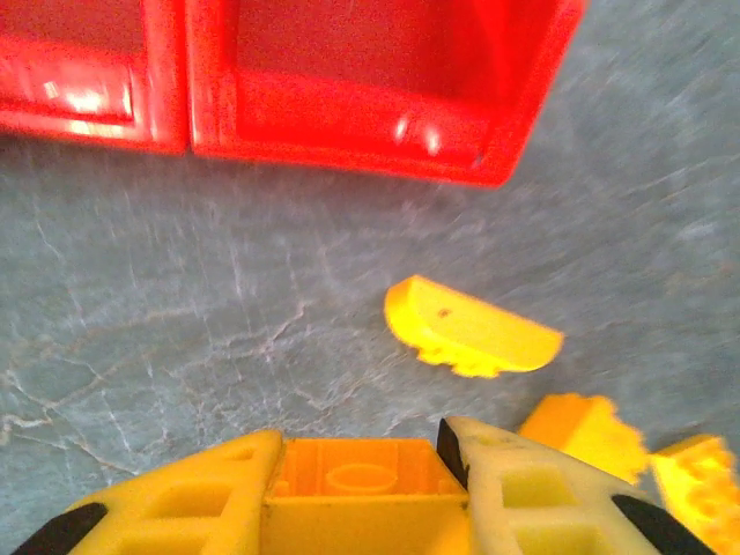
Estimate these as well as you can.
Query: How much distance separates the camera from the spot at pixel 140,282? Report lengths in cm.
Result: 16.9 centimeters
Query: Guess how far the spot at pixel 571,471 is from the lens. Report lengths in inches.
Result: 2.7 inches
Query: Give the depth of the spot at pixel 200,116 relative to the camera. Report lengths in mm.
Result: 144 millimeters
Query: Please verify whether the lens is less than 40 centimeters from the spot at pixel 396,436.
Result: yep
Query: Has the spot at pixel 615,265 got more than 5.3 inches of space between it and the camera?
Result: yep
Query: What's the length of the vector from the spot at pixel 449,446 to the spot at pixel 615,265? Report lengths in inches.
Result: 7.2 inches
